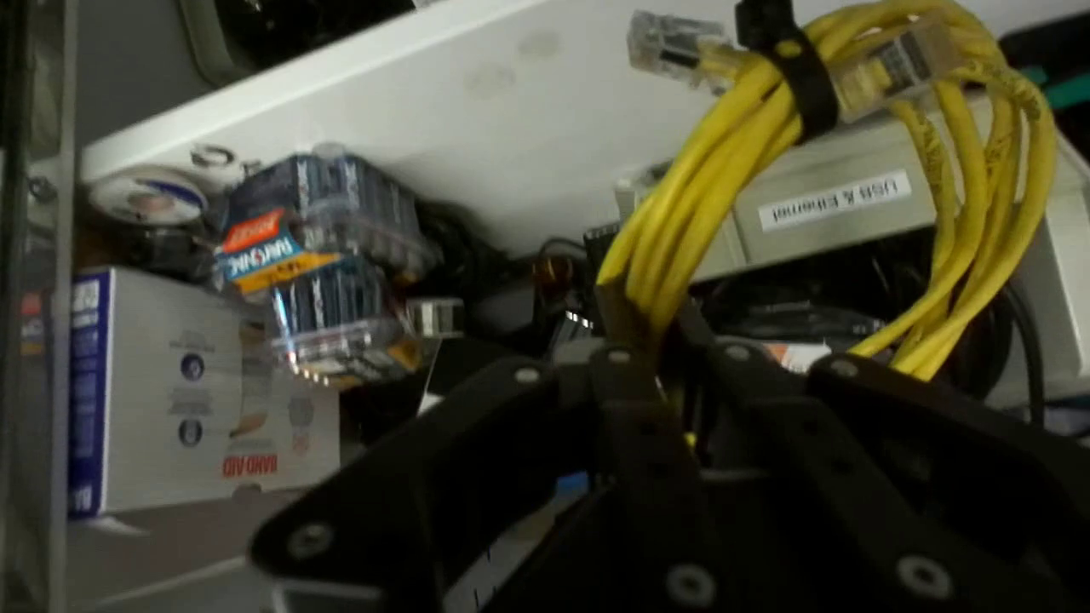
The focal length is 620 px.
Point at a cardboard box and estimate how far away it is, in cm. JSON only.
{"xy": [202, 426], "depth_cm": 28.9}
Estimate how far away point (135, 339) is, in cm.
26.9
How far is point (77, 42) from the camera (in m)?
0.343
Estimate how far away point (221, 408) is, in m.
0.301
